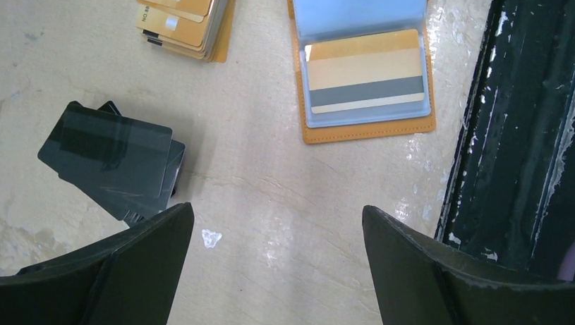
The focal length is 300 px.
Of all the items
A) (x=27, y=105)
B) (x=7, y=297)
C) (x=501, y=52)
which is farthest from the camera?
(x=27, y=105)

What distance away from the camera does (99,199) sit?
231 millimetres

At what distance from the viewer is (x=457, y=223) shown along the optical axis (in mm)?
233

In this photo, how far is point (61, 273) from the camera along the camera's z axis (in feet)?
0.224

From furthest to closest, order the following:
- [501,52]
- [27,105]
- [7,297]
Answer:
[27,105]
[501,52]
[7,297]

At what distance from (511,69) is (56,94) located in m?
0.373

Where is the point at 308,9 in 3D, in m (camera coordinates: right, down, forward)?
(0.015, -0.109, 0.215)

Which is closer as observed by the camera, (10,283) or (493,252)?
(10,283)

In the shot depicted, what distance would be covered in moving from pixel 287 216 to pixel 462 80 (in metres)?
0.175

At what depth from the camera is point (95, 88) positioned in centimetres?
26.1

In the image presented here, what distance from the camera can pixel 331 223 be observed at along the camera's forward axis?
9.71 inches

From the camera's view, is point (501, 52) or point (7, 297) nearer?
point (7, 297)

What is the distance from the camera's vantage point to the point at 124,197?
0.748 ft

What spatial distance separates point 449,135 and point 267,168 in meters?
0.146

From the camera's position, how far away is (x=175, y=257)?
0.126m

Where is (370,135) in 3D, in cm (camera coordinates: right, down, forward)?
(6.5, -2.1, 23.5)

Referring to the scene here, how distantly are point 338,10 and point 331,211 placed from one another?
152mm

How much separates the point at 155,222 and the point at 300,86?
6.34 inches

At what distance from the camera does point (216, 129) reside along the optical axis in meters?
0.252

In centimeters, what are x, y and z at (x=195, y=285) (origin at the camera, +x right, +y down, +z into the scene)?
(-7.9, 10.6, 26.1)

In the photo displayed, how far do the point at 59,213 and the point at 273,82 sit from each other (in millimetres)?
223

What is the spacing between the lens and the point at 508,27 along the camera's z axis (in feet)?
0.733
